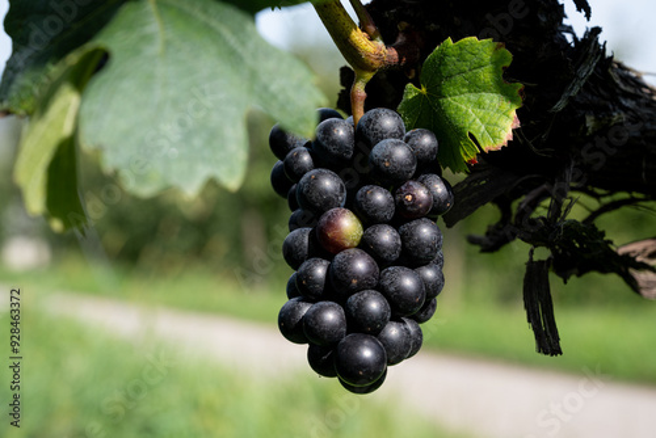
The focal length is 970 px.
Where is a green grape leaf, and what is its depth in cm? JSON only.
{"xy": [55, 143], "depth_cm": 25.8}
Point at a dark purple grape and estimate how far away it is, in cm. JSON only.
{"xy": [360, 359], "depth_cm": 28.9}
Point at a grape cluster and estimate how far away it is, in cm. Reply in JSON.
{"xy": [361, 243], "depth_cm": 30.2}
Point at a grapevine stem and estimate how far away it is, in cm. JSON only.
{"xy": [358, 95], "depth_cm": 30.6}
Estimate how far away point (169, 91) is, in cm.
23.0
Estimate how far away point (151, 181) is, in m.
0.229
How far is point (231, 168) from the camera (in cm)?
23.2
